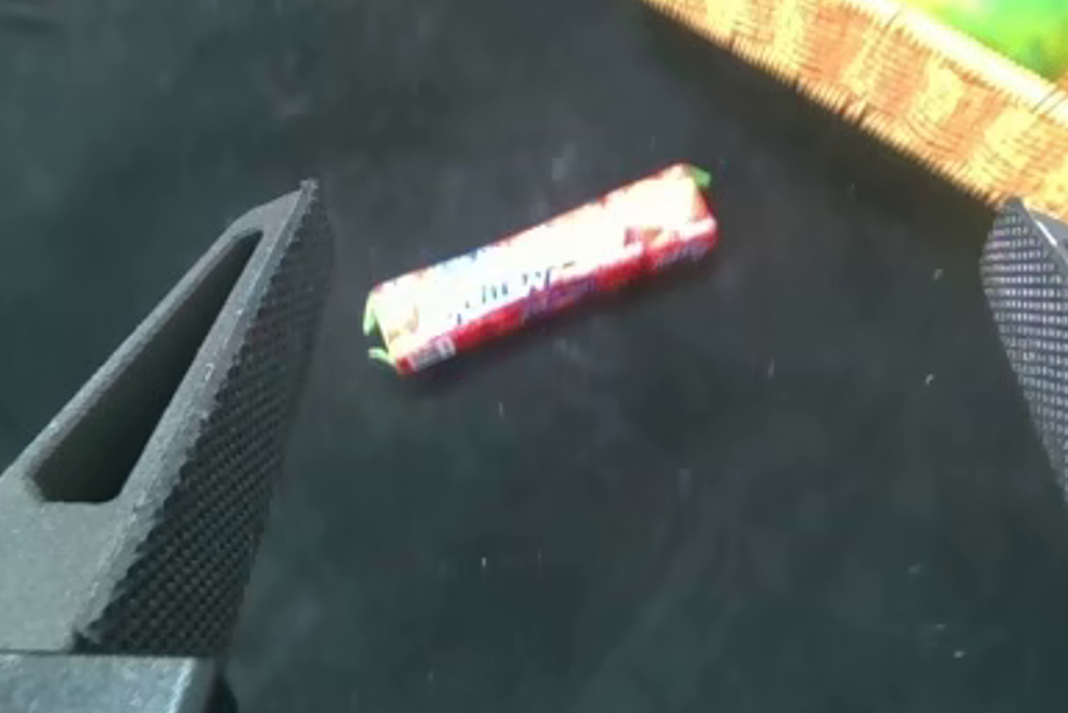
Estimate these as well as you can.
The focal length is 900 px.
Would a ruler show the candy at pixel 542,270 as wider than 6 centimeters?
no
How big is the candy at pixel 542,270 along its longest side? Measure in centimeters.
I'd say 13.1 centimeters.
